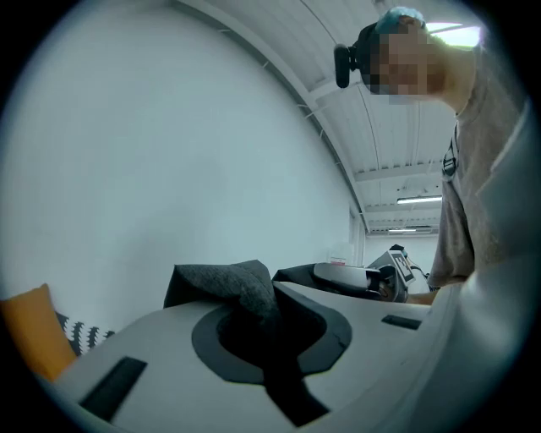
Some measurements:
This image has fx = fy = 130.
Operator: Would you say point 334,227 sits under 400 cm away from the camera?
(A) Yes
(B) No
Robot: A
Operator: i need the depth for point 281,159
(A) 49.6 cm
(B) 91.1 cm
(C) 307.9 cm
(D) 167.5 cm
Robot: B
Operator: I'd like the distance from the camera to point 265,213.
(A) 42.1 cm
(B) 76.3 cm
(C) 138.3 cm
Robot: B
